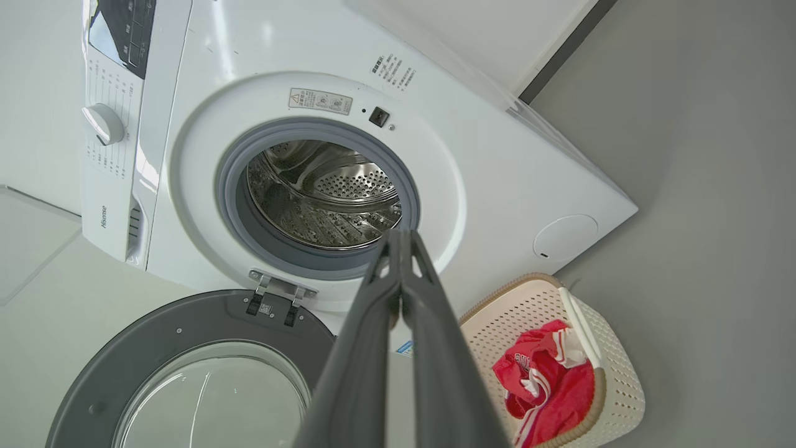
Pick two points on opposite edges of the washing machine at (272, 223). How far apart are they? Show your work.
True size ≈ 95.5 cm
Opposite edges: (83, 223), (620, 223)
Size in the image = 620 - 83 = 537 px
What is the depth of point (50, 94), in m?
0.884
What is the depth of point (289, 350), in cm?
58.2
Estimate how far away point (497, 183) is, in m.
0.472
